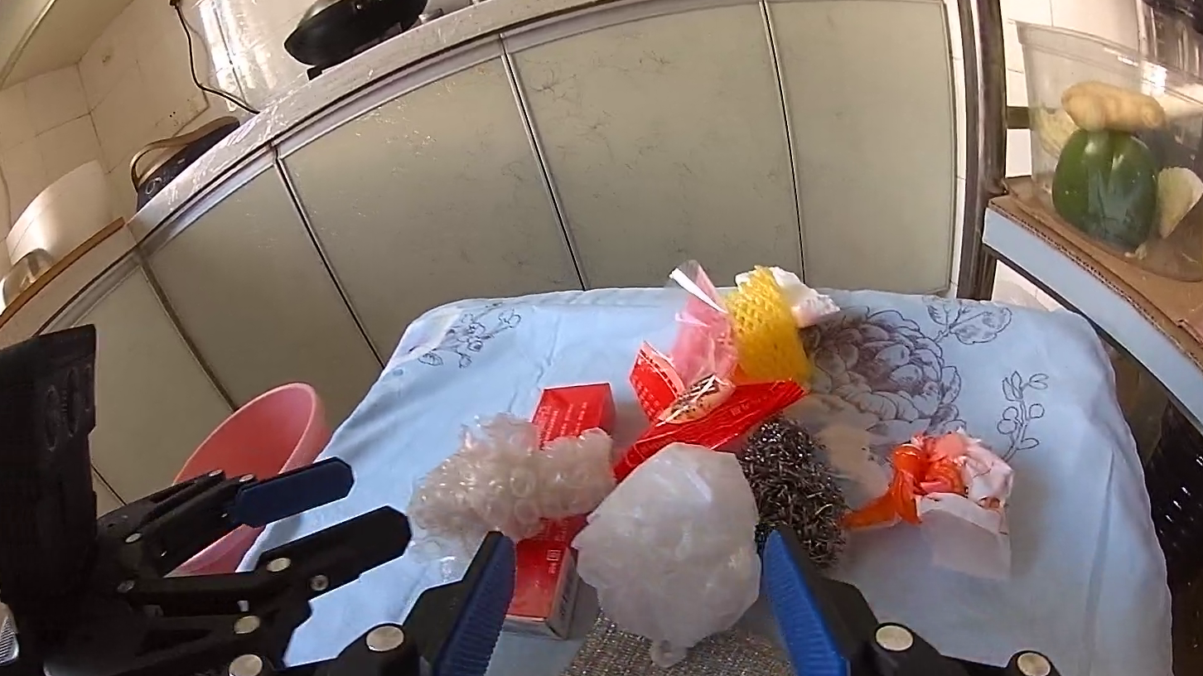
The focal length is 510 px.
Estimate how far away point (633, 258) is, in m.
0.83
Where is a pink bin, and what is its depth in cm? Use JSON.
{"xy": [275, 433], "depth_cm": 44.8}
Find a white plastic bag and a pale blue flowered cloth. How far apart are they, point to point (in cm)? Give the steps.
White plastic bag: at (667, 553), depth ≈ 14.5 cm
Pale blue flowered cloth: at (1016, 378), depth ≈ 22.5 cm
Offset across the image ≈ 20.9 cm
Depth offset = 22.5 - 14.5 = 8.0 cm
Distance = √(offset across the image² + depth offset²) = √(20.9² + 8.0²) = 22.4 cm
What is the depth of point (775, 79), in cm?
66.5
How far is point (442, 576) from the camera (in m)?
0.24
